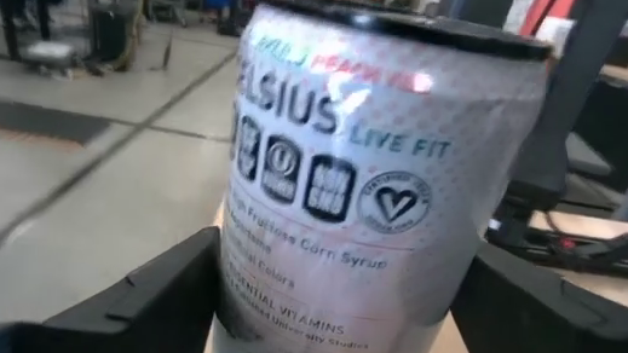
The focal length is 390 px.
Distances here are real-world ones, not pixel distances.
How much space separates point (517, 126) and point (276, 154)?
0.04 meters

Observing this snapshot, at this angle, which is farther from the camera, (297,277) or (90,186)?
(90,186)

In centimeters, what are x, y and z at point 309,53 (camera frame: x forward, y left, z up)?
(6.1, 0.1, 1.9)

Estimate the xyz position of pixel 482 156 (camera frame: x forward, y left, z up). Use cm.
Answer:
(6.5, -2.7, 0.3)

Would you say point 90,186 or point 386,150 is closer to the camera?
point 386,150

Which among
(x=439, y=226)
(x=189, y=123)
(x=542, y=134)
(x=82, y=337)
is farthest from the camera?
(x=189, y=123)

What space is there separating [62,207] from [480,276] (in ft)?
6.97

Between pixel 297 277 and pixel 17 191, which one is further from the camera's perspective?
pixel 17 191

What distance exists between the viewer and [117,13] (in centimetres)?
356.9

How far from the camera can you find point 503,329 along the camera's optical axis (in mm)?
80

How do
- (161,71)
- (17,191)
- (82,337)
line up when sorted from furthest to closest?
(161,71)
(17,191)
(82,337)

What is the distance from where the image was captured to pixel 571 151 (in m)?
0.85

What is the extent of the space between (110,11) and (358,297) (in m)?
4.25

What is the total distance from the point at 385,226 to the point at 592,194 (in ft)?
12.17

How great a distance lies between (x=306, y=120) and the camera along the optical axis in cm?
6.3

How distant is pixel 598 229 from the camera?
0.67 m

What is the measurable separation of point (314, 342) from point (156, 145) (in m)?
2.67

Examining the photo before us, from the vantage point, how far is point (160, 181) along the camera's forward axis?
2.17m

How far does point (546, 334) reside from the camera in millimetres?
69

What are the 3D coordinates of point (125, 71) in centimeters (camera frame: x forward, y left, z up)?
(385.3, 189.9, 105.2)

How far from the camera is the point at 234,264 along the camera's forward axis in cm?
8.3

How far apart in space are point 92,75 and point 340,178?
13.802ft

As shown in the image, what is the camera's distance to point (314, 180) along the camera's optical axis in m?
0.07
